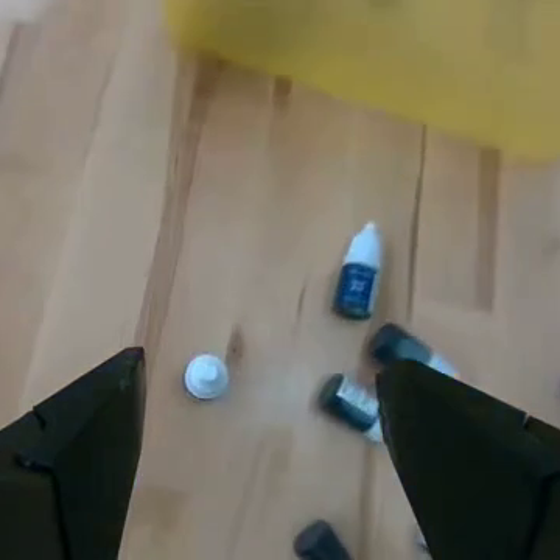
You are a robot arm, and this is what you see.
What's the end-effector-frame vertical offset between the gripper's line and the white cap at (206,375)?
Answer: 4.7 cm down
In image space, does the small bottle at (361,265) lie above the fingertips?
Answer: Yes
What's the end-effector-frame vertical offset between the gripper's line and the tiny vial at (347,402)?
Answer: 6.8 cm down
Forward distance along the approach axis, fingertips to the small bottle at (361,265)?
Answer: 13.1 cm
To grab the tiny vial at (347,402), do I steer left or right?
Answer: Right
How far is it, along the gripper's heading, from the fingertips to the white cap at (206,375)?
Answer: 8.0 cm
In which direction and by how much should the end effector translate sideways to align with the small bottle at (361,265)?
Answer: 5.5 cm to the right
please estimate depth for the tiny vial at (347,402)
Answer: 22.1 cm
